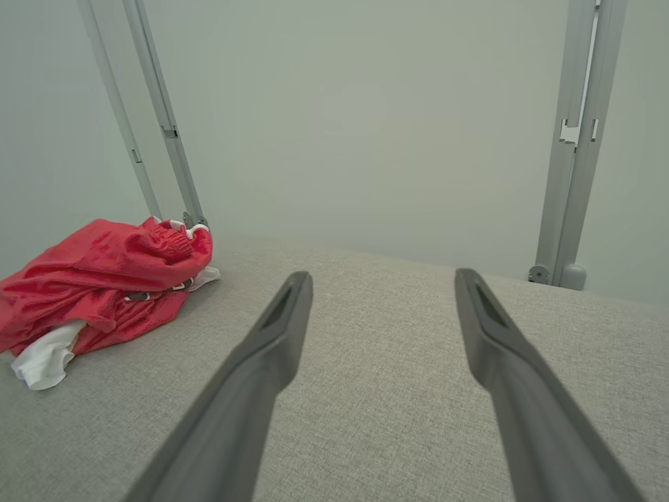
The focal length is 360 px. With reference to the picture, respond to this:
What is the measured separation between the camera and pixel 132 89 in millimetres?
966

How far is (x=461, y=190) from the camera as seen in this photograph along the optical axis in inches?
26.50

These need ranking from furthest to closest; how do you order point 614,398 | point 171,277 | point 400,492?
point 171,277, point 614,398, point 400,492

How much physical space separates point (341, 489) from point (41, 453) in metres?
0.230

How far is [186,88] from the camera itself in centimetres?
96.4

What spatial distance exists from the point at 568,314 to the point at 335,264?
0.891 feet

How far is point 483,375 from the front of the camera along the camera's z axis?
0.082 metres

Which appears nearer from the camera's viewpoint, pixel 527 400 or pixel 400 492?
pixel 527 400

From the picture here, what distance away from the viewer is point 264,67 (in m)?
0.807

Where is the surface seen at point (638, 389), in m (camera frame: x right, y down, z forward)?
(0.217, 0.099, 0.231)

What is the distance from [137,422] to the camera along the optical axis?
0.922 feet

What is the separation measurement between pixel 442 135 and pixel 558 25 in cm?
23.7

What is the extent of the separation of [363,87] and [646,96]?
46.7 centimetres

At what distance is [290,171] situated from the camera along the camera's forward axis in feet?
2.926

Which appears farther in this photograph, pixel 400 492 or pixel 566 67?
pixel 566 67

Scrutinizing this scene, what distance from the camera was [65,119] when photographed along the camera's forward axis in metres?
0.845

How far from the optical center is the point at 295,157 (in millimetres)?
864

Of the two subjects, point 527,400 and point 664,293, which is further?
point 664,293

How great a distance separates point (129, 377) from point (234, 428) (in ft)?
1.046

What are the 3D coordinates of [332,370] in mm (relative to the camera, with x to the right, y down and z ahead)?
(-1, 97, 292)

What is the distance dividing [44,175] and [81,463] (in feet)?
2.615

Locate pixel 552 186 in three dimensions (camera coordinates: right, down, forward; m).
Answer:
(0.378, -0.112, 0.584)

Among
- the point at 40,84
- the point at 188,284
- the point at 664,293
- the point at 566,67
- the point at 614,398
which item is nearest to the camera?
the point at 614,398
